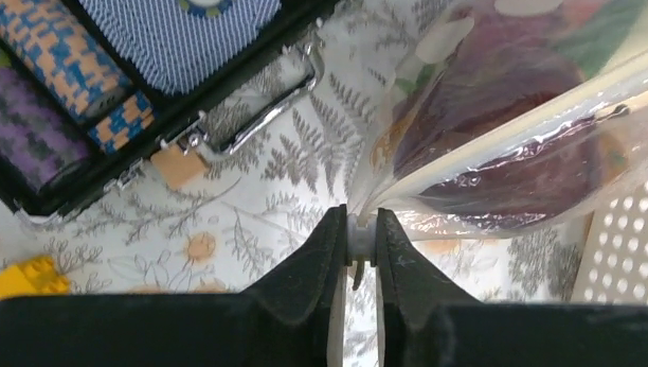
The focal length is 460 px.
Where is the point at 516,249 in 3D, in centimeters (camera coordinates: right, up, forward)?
(15.3, -5.3, 35.1)

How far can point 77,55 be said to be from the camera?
0.883 feet

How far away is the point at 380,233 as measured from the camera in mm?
123

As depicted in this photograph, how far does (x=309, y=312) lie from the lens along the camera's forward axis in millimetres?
69

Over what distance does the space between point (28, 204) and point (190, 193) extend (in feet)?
0.297

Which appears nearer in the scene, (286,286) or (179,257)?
(286,286)

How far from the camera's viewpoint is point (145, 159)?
0.289m

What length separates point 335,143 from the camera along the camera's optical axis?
1.092ft

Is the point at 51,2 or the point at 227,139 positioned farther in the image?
the point at 227,139

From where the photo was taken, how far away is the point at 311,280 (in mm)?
89

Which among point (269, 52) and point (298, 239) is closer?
point (269, 52)

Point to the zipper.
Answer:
[594, 83]

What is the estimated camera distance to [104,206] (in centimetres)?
31.8

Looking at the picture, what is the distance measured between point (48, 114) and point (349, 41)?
0.197 m

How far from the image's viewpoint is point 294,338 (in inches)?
1.94

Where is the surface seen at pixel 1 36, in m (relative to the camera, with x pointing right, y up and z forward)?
(-0.183, 0.084, 0.273)

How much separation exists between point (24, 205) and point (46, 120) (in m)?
0.050

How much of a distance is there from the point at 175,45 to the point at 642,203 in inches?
13.47
